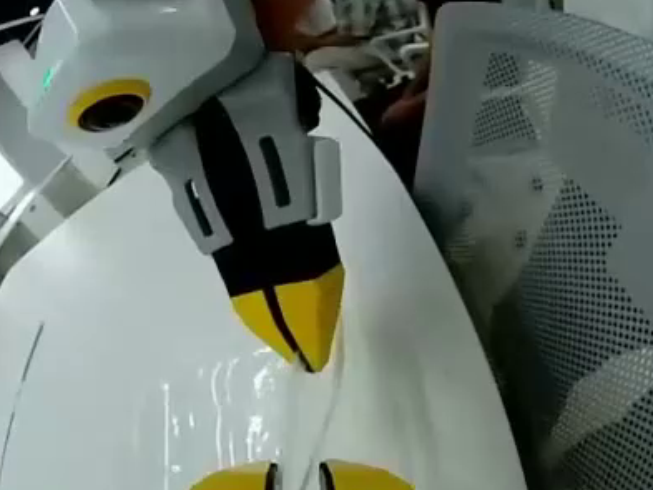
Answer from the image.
Judging by depth only, is pixel column 379, row 170 nearer to the viewer than pixel column 582, row 299? Return a boolean.

False

Judging by depth only, is pixel column 163, row 441 nearer to the viewer than pixel column 80, row 218? Return a boolean.

True

Judging by depth only, is pixel column 63, row 186 nearer to the viewer than pixel column 457, row 313? Return a boolean.

False

please estimate depth for pixel column 235, row 454
Measure in millimetres.

191 millimeters

Estimate how far pixel column 379, row 170 lies from pixel column 457, row 313 in the physical scene. Measure in millimetres.

185 millimeters

